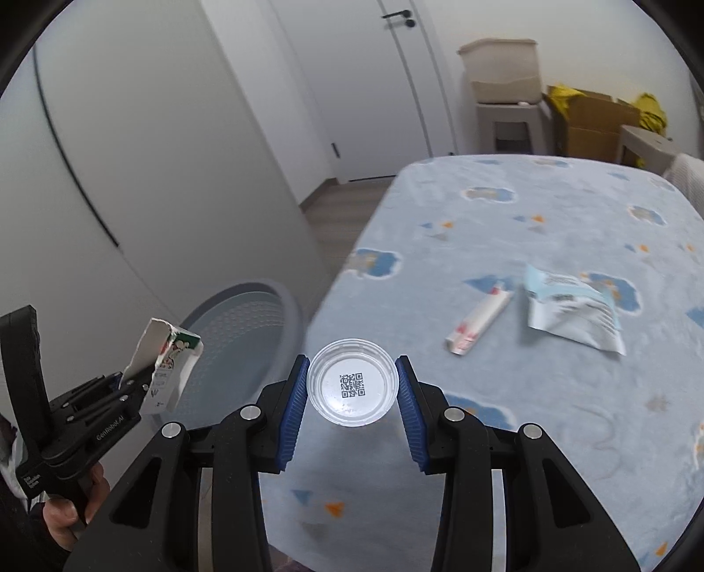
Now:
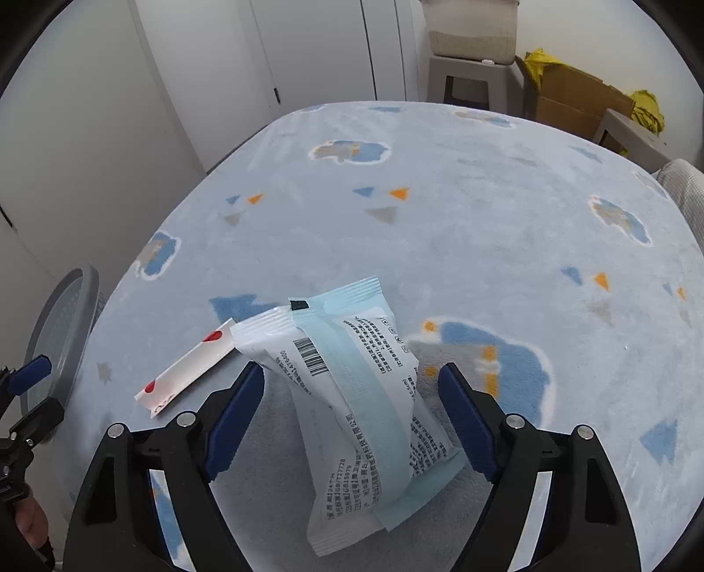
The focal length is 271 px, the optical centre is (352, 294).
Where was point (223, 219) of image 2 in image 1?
[431, 237]
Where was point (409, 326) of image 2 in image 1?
[577, 276]
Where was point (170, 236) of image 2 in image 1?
[380, 250]
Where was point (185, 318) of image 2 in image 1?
[448, 293]
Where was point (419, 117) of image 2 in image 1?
[514, 167]
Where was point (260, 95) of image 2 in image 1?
[319, 150]
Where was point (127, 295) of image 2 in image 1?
[356, 292]
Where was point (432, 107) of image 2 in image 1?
[516, 158]
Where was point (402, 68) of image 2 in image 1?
[448, 117]
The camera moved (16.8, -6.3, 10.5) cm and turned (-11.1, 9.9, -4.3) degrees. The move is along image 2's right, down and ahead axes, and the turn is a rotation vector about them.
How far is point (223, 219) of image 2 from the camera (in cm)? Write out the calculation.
Same point in image 1: (431, 237)
Lens distortion: too large to triangulate
Estimated depth ≈ 22.0 cm
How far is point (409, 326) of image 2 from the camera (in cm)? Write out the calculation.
Same point in image 1: (577, 276)
Lens distortion: too large to triangulate
Estimated depth ≈ 13.7 cm
